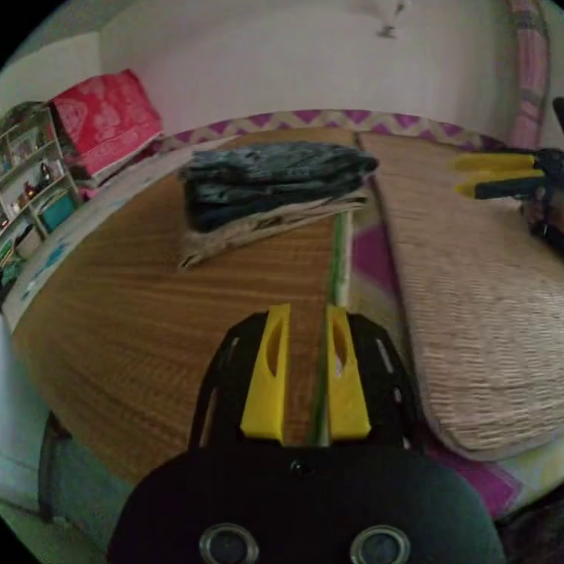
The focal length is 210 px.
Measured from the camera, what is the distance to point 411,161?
85.8 centimetres

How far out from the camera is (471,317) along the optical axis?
0.268m

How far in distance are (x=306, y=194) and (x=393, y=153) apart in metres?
0.878

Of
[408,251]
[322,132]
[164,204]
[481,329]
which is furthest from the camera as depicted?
[322,132]

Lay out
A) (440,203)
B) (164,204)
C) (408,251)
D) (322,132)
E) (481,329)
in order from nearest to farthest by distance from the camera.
(481,329) → (408,251) → (440,203) → (164,204) → (322,132)

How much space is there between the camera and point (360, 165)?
48.4 centimetres

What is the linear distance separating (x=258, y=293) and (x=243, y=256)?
0.363 feet

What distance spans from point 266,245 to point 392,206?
36.2 cm

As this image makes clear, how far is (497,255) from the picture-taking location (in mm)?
354

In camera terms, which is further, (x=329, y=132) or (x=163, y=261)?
(x=329, y=132)

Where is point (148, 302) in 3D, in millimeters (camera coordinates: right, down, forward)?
(-264, 33, 386)

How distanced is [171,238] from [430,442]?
2.203ft

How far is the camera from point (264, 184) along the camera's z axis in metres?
0.473

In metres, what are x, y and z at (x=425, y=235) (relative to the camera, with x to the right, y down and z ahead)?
(0.326, -0.117, 0.427)

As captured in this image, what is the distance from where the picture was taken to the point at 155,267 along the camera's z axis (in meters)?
0.463

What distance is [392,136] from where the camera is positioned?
135.5 cm

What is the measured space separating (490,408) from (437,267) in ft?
0.898

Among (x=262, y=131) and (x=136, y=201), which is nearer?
(x=136, y=201)

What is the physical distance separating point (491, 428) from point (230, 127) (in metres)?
2.434

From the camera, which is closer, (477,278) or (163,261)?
(477,278)

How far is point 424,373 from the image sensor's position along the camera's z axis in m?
0.229

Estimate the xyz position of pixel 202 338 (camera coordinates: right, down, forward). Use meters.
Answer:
(-0.121, 0.082, 0.309)

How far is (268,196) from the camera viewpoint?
46.3 cm
